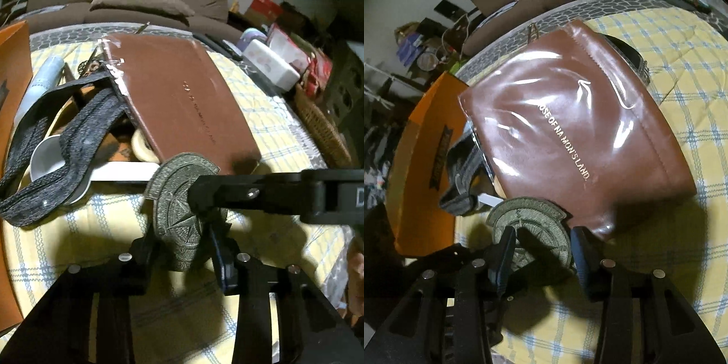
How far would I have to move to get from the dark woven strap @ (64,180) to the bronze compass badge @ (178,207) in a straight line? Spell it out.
eight centimetres
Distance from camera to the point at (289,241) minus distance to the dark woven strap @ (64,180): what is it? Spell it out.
eight centimetres
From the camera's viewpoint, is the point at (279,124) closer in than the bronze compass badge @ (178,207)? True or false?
false
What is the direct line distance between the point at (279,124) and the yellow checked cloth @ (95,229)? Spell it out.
thirty-five centimetres
